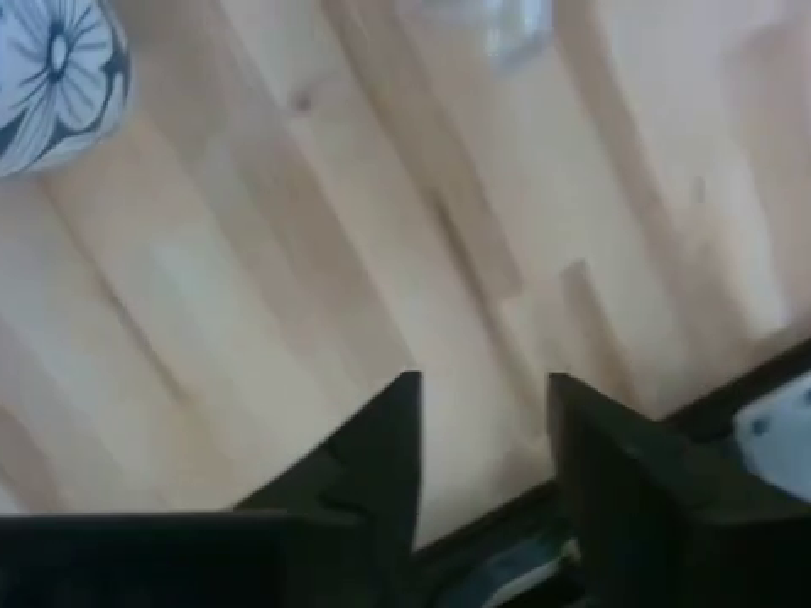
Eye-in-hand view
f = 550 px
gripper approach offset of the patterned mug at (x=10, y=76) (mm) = 26
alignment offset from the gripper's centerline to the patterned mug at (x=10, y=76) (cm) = left: 10; up: 6
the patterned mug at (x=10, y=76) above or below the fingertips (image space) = above
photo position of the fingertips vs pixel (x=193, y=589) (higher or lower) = higher
